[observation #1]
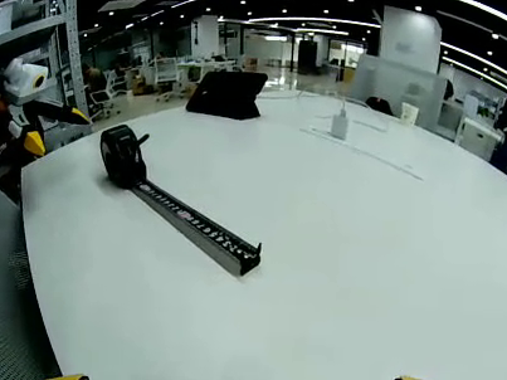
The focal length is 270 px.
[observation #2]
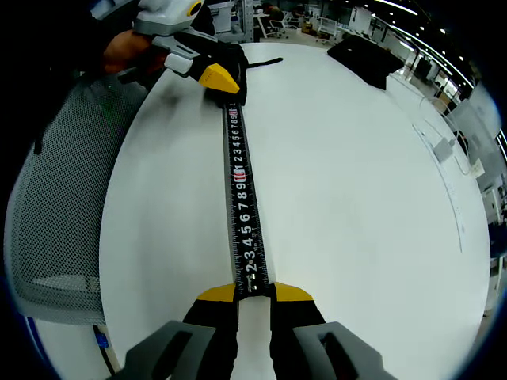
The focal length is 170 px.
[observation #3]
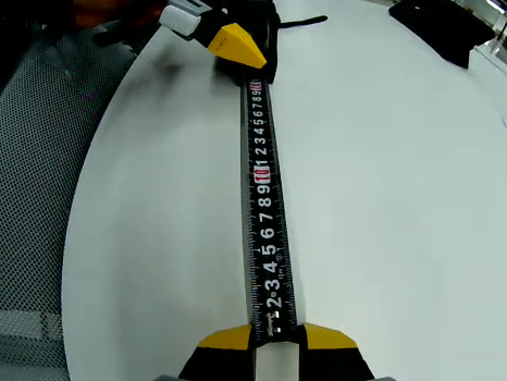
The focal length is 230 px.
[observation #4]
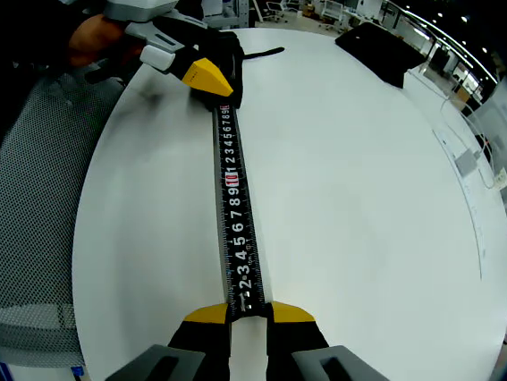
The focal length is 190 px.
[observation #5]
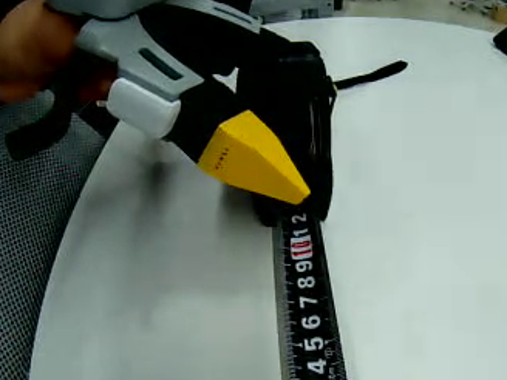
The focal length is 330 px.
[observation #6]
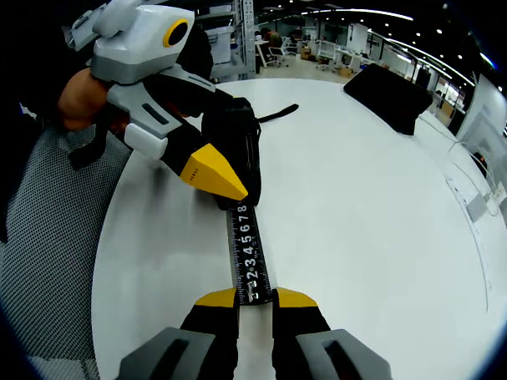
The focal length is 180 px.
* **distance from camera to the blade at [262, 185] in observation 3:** 5.5 inches
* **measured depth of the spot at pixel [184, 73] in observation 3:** 9.3 inches
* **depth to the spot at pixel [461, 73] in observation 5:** 11.1 inches
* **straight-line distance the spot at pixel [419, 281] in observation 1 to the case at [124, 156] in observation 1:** 15.7 inches
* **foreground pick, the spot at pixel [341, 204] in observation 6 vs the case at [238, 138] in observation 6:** the case at [238, 138] in observation 6
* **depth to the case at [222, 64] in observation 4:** 6.7 inches
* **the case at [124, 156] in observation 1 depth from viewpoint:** 13.6 inches
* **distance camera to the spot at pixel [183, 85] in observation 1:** 164.4 inches
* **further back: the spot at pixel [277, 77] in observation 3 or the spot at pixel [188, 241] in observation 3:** the spot at pixel [277, 77] in observation 3
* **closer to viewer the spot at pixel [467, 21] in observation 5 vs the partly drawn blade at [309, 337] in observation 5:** the partly drawn blade at [309, 337] in observation 5
